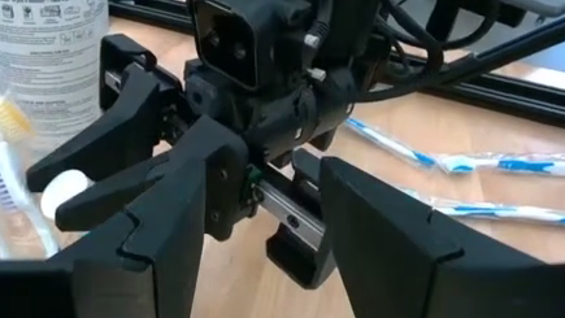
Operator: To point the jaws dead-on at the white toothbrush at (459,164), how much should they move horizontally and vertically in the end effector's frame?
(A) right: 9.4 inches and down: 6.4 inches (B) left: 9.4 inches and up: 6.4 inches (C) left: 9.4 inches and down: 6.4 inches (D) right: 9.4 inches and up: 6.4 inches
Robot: A
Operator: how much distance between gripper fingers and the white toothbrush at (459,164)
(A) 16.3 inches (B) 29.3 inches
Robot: A
